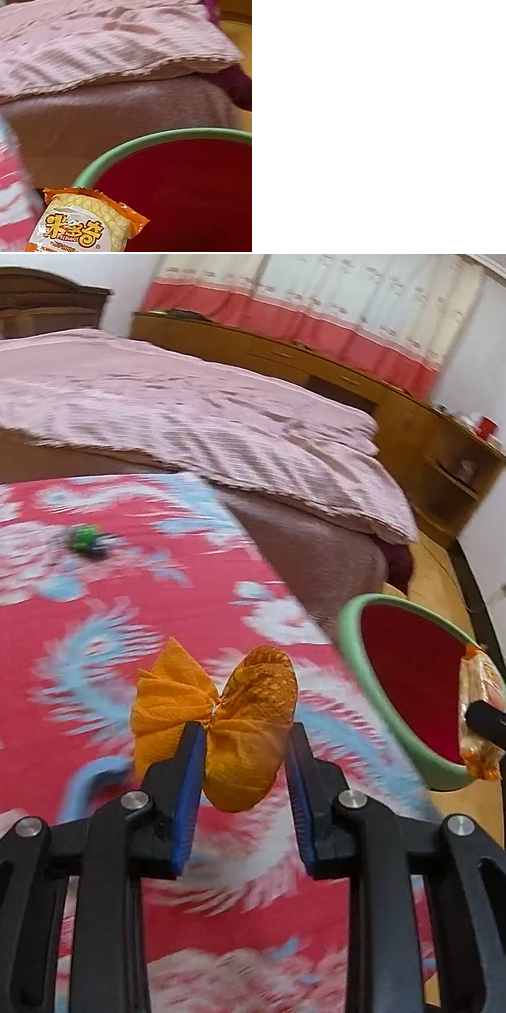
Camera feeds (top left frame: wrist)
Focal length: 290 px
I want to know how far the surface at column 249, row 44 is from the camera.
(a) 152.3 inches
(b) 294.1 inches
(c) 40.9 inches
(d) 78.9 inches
d
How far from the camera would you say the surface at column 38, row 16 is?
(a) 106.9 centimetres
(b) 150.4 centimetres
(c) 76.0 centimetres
b
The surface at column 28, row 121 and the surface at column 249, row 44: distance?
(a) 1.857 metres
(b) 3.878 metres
a
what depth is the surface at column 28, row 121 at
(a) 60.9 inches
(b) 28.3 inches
b
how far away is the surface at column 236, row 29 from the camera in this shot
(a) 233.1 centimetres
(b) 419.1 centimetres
a
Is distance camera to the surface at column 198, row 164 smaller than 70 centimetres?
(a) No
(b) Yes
b
